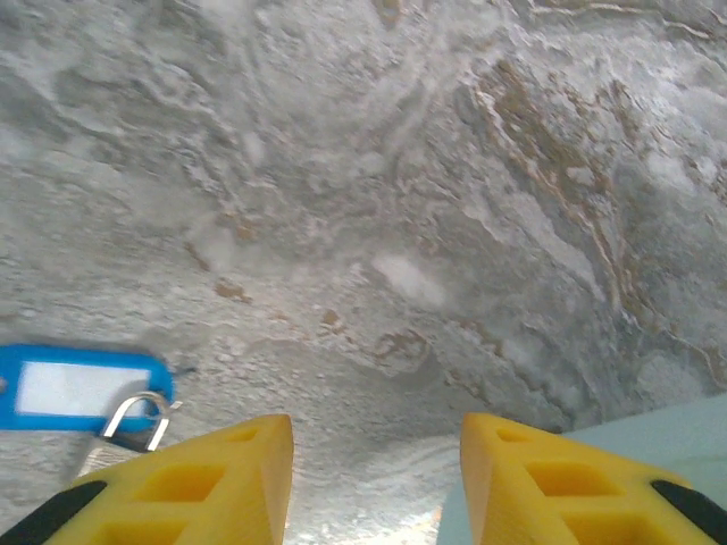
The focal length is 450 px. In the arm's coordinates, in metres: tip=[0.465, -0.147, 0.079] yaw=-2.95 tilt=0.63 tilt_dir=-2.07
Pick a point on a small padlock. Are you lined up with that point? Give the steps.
Small padlock: at (107, 451)
Going straight down, the gripper lands at: (300, 383)
Gap right in the picture ≈ -0.055 m
Gap up in the picture ≈ -0.013 m
Picture right, in the arm's axes = (cos(yaw), sin(yaw)) = (cos(-2.95), sin(-2.95)) = (-0.982, -0.190)
Picture up, in the arm's axes = (-sin(yaw), cos(yaw)) = (0.190, -0.982)
Move = gap right × picture right + gap up × picture up = -0.055 × (-0.982, -0.190) + (-0.013) × (0.190, -0.982) = (0.052, 0.023) m
New position = tip + move = (0.465, -0.147) + (0.052, 0.023) = (0.517, -0.124) m
Distance to move = √(0.052² + 0.023²) = 0.057 m
Lined up (within 0.02 m)? 0.057 ≥ 0.02, so no
